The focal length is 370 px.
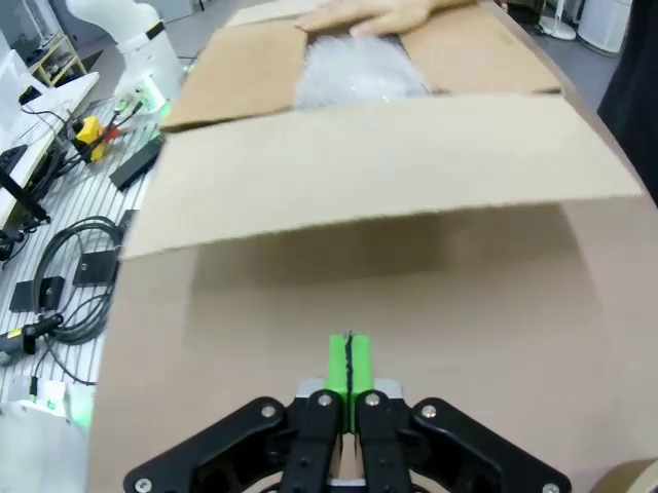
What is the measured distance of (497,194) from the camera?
0.19 meters

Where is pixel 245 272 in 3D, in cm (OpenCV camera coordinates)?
(-7.9, 1.6, 32.3)

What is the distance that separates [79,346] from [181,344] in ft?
1.05

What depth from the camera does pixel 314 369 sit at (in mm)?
270

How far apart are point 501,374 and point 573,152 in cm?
16.6

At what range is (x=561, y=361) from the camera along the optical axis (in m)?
0.24

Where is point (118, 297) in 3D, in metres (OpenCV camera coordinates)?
(-0.216, 0.042, 0.327)

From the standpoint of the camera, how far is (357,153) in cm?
22.5

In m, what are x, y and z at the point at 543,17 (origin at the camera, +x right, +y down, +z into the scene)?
(1.667, -1.892, 2.187)

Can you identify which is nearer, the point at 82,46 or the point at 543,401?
the point at 543,401

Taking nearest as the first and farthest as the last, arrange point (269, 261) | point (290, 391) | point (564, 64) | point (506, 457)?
1. point (506, 457)
2. point (290, 391)
3. point (269, 261)
4. point (564, 64)

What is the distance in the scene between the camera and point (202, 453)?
8.0 centimetres

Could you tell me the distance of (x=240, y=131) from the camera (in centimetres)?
26.3

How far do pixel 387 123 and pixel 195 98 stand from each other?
7.17 inches

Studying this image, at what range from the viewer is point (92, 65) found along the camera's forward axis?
292.7cm

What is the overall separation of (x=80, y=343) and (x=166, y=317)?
0.985ft

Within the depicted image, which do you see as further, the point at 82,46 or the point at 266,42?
the point at 82,46

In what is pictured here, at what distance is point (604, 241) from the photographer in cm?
29.0

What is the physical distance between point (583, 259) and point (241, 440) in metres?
0.32

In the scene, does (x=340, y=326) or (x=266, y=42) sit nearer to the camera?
(x=340, y=326)

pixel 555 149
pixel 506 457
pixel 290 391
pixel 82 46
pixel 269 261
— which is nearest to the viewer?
pixel 506 457

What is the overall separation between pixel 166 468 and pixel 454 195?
18.0 centimetres

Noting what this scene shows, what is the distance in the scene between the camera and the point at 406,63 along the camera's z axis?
1.065 ft
